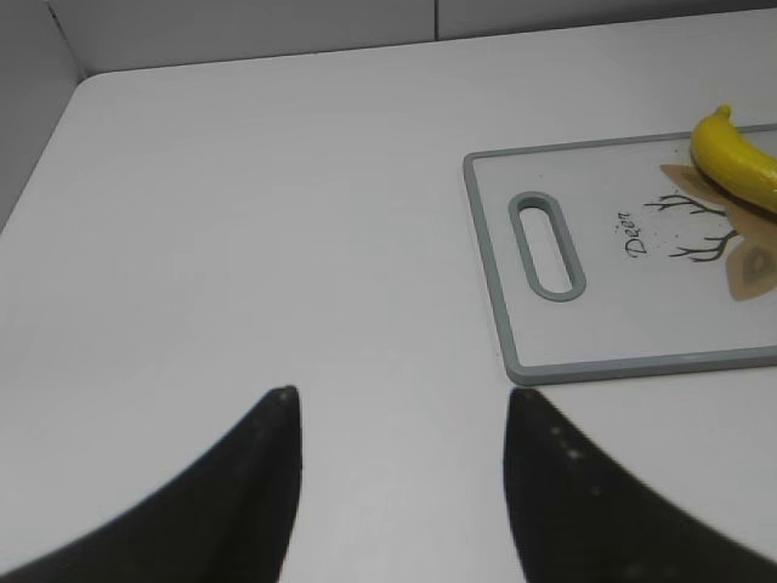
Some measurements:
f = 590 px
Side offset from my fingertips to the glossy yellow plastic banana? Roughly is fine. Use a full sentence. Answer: Measured left/right from the fingertips, the glossy yellow plastic banana sits 25 centimetres to the right.
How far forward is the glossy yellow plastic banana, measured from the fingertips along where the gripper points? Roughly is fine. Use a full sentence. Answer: Counting only the direction the gripper points, the glossy yellow plastic banana is ahead of the jaw tips by 34 centimetres.
